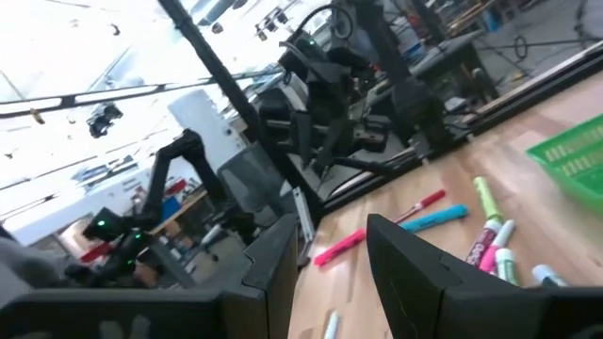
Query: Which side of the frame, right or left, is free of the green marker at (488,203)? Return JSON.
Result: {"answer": "left"}
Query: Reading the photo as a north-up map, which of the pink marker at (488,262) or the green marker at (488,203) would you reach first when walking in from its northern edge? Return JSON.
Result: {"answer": "the green marker"}
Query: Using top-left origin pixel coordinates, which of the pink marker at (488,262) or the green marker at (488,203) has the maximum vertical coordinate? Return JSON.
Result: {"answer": "the pink marker"}
